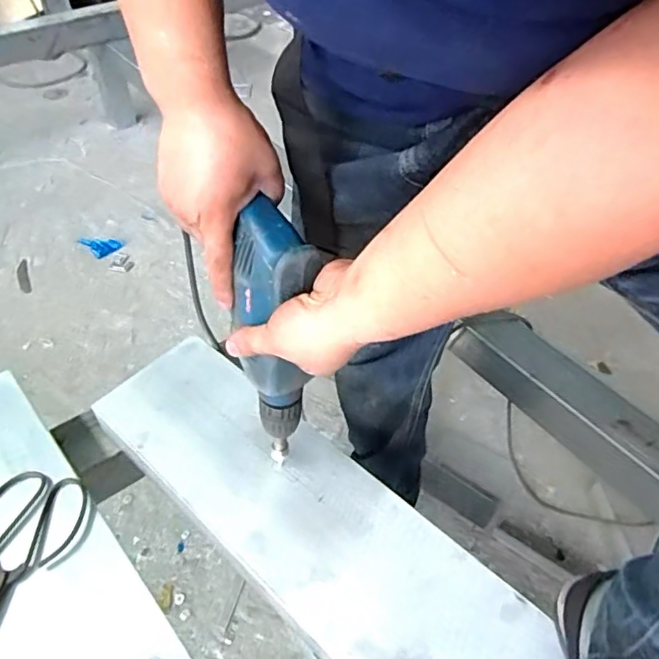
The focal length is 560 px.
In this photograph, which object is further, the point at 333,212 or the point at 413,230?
the point at 333,212

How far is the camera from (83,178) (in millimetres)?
1820

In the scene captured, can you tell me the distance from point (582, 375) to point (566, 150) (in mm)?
716

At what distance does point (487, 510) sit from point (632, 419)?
1.146 feet

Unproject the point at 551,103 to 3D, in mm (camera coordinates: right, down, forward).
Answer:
(85, -87, 215)

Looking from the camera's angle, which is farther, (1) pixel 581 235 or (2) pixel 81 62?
(2) pixel 81 62

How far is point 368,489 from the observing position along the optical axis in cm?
55.9

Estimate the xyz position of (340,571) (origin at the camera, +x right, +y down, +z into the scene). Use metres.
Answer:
(0.009, 0.219, 0.510)

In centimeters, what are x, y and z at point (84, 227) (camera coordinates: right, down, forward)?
(-72.8, -30.4, 163.3)

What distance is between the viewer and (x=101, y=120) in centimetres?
210.3

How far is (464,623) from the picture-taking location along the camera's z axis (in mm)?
487

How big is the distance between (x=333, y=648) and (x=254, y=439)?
0.214 m

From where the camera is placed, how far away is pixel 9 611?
480mm

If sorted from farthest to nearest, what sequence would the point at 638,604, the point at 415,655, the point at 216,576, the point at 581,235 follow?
the point at 216,576
the point at 415,655
the point at 638,604
the point at 581,235

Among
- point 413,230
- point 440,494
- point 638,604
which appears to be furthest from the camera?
point 440,494

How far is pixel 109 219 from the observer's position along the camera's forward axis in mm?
1670

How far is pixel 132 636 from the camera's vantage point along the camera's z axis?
470 mm

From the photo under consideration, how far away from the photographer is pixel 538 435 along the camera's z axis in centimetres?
115.4

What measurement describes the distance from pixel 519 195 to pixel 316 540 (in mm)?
408

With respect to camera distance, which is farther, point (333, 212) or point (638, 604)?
point (333, 212)

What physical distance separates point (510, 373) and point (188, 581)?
2.095 ft

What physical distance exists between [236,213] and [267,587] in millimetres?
332

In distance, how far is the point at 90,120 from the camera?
210.5cm
